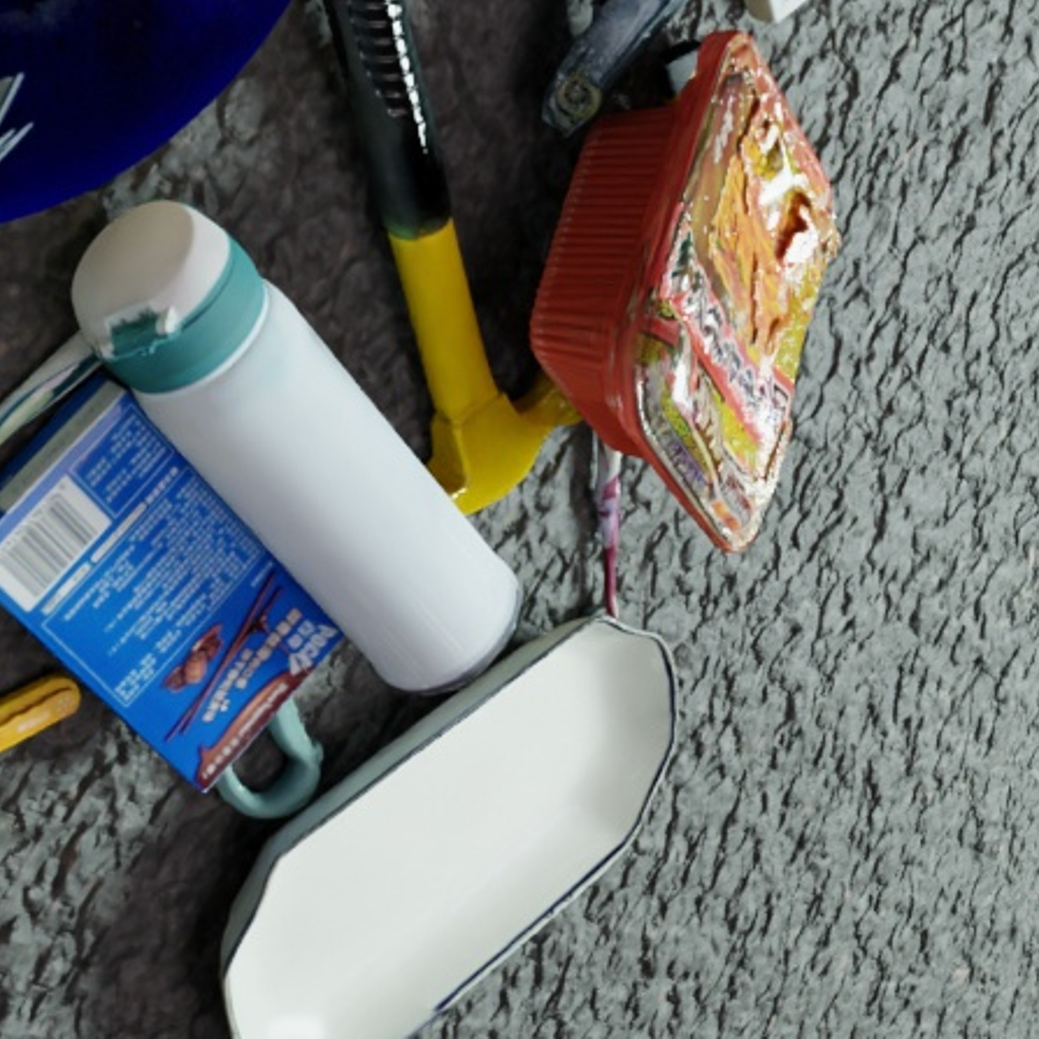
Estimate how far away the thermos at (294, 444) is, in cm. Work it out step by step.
Edge pixels: (103, 231), (491, 659)
True size parallel to the image plane ≈ 21.3 cm
Size in pixels = √((491 − 103)² + (659 − 231)²) = 578 px
Focal length ≈ 2130 px
Depth = focal length × true size ÷ size in pixels = 2130 × 21.3 ÷ 578 = 78.5 cm
